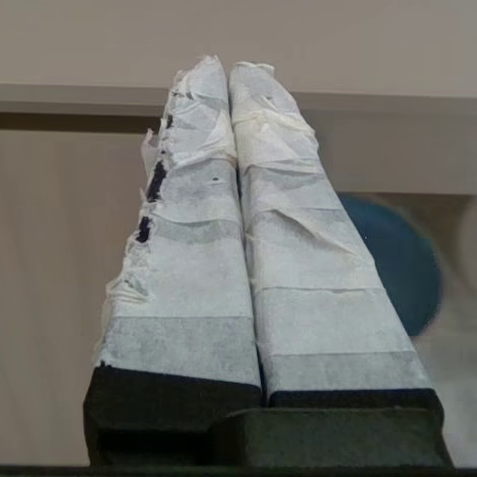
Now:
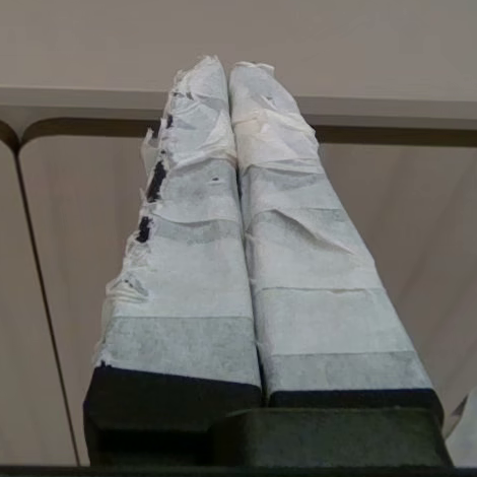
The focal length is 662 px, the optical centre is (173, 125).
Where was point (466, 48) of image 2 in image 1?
[127, 35]
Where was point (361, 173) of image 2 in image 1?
[24, 159]
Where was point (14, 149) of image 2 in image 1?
out of view
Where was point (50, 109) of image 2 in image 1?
out of view
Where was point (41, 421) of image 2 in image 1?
out of view
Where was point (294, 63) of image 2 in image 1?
out of view
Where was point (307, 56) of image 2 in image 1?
out of view
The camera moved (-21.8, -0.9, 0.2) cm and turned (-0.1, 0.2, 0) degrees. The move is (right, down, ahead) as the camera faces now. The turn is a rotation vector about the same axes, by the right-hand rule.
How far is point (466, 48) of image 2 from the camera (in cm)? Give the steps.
In image 1: (127, 35)
Lens distortion: small
Corrected for the turn = (127, 35) rotated by (0.1, -0.2, 0) degrees = (125, 34)
Parallax in x = 125 - 466 = -341 px
Pixels from centre = 125 - 173 = -48 px
Depth = (focal length * move right - pixels from centre * move ahead) / parallax = (662 * (-21.8) - (-48) * 0.2) / (-341) = (-14431.6 - (-9.6)) / (-341) = -14422 / (-341) = 42.3 cm
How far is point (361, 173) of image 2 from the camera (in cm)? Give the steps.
In image 1: (24, 159)
Lens distortion: small
Corrected for the turn = (24, 159) rotated by (0.1, -0.2, 0) degrees = (22, 158)
Parallax in x = 22 - 361 = -339 px
Pixels from centre = 22 - 173 = -151 px
Depth = (focal length * move right - pixels from centre * move ahead) / parallax = (662 * (-21.8) - (-151) * 0.2) / (-339) = (-14431.6 - (-30.2)) / (-339) = -14401.4 / (-339) = 42.5 cm
